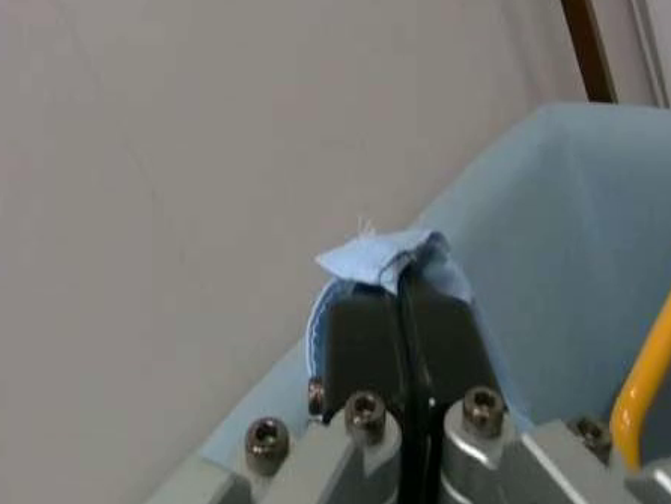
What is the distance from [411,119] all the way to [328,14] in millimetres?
186

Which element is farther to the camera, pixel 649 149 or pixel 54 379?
pixel 649 149

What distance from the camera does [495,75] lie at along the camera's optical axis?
3.051ft

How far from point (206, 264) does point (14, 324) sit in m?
0.215

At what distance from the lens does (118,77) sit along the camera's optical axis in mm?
582

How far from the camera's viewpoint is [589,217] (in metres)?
0.813

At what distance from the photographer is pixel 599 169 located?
0.787 meters

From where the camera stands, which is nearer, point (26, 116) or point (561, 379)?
point (26, 116)

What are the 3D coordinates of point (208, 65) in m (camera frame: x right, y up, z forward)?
(-0.166, 0.180, 0.643)

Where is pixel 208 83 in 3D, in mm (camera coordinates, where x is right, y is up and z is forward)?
(-166, 163, 642)

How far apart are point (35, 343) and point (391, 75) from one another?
1.895 ft

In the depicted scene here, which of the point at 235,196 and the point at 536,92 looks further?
the point at 536,92

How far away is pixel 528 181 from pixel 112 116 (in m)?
0.610

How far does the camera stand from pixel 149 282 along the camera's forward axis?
1.940ft

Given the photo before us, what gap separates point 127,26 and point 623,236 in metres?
0.765

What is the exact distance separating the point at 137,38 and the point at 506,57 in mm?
670

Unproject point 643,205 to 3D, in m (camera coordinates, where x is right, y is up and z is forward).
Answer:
(0.477, 0.054, 0.751)

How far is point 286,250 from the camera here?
691mm

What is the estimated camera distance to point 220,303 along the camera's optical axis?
0.637 m

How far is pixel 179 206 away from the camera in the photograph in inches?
24.23

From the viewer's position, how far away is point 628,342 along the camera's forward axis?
33.74 inches
